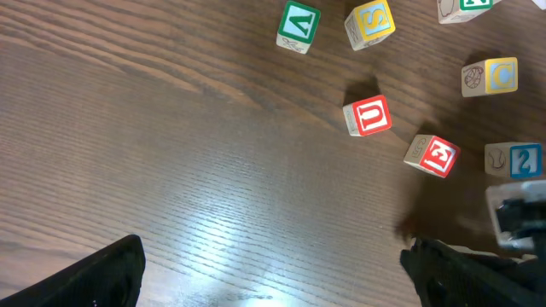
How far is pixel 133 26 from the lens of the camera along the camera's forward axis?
25.7cm

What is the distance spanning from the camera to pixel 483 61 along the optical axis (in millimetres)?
243

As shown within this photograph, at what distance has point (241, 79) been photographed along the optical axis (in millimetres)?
265

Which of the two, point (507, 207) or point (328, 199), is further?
point (328, 199)

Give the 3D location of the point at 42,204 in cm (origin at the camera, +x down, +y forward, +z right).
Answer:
(4.9, 26.8, -22.8)

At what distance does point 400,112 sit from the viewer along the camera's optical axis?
0.272 meters

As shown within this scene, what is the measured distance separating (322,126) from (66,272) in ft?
0.759

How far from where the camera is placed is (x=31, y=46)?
25.6 cm

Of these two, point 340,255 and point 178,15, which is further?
point 340,255

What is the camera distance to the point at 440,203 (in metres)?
0.281

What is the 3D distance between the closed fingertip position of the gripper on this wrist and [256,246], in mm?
193

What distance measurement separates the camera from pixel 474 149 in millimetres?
278

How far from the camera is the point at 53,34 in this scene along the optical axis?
0.256 metres

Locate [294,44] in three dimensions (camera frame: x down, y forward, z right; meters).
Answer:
(-0.097, 0.246, 0.017)

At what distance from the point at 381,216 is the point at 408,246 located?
43 millimetres

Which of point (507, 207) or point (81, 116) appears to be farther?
point (81, 116)

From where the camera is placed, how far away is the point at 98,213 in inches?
10.63

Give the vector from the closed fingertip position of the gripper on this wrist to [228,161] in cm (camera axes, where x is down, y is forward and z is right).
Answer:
(-2.6, 17.5, -4.5)

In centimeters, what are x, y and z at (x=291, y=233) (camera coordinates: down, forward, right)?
(8.0, 27.9, 1.6)

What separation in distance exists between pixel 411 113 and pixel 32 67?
0.365 m

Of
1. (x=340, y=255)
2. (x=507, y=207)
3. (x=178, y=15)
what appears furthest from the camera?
(x=340, y=255)

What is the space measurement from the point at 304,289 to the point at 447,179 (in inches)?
7.23

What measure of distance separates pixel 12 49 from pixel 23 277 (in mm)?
220

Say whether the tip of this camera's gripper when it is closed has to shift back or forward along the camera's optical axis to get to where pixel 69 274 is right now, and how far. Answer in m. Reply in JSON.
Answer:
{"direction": "back", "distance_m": 0.026}

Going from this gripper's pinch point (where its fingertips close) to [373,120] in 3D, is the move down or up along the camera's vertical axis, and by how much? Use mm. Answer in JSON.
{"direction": "up", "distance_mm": 63}

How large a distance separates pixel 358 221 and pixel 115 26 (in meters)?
0.300

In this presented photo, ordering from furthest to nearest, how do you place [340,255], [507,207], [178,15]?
1. [340,255]
2. [178,15]
3. [507,207]
